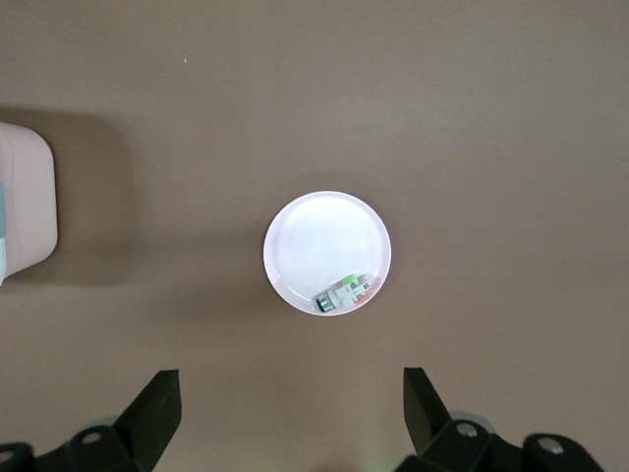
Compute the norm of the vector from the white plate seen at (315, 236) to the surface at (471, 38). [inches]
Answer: about 13.6 in
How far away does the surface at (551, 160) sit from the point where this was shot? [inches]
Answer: about 21.2 in
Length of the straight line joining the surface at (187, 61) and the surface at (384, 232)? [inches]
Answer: about 14.4 in
